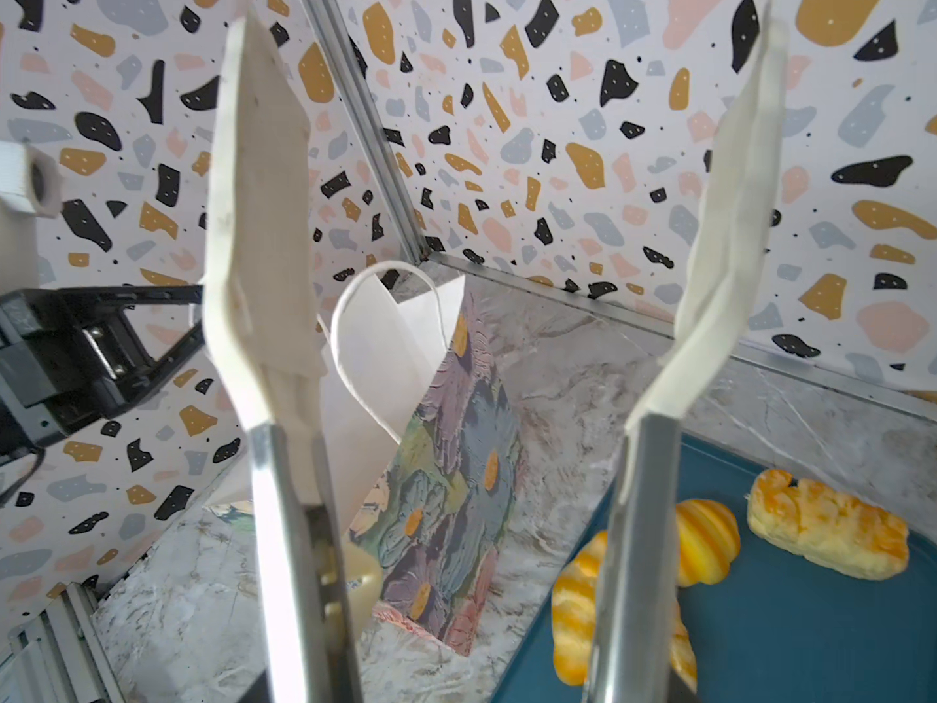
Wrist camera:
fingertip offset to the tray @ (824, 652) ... right: 287 mm, down: 249 mm and forward: 170 mm
